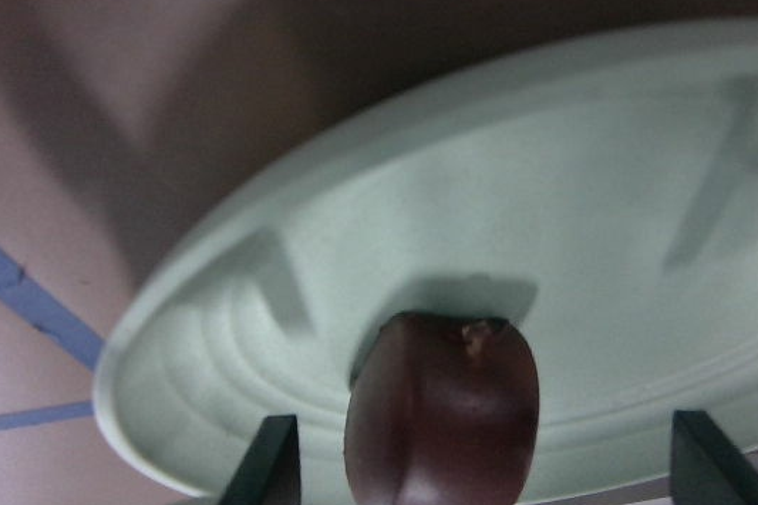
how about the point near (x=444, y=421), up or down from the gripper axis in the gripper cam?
Head up to aim at the point near (x=444, y=421).
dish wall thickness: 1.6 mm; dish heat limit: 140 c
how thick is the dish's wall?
1.6 mm
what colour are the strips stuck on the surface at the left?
they're blue.
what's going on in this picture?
a shiny dark red, apple-like object sits in a pale oval dish on a pinkish-brown surface with strips of blue tape, with dark gripper fingers at the bottom edge.
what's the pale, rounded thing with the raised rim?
it looks like a shallow dish or plate.
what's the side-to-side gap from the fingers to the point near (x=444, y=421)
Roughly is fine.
It's 0.01m left.
